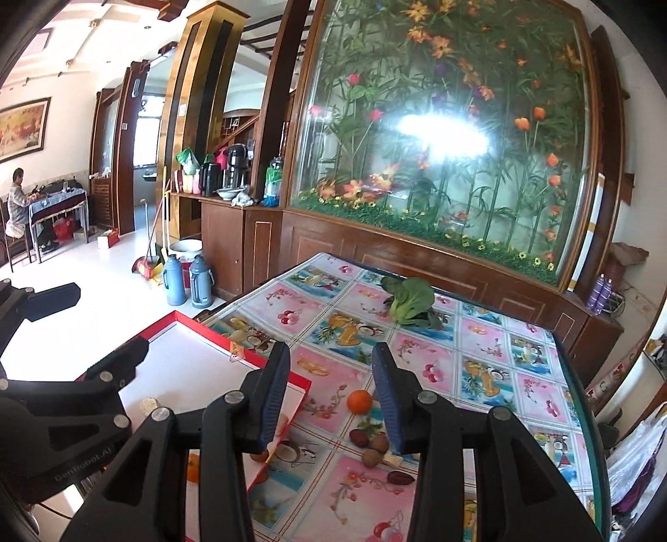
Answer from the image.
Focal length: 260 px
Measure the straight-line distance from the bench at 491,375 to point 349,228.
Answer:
112.0 cm
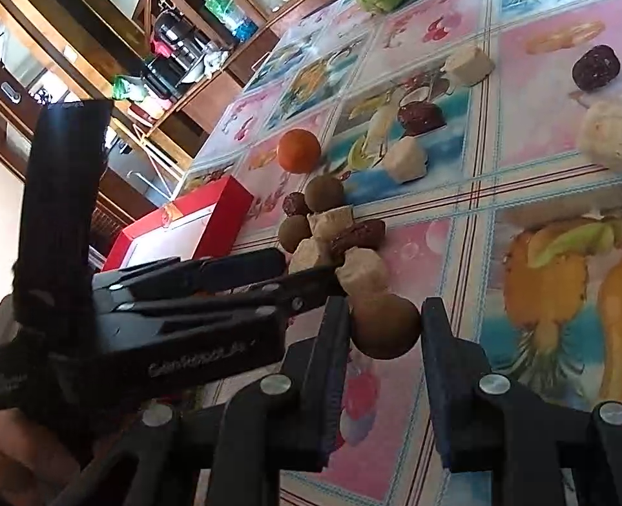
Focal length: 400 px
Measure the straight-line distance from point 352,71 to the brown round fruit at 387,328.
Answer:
31.7 cm
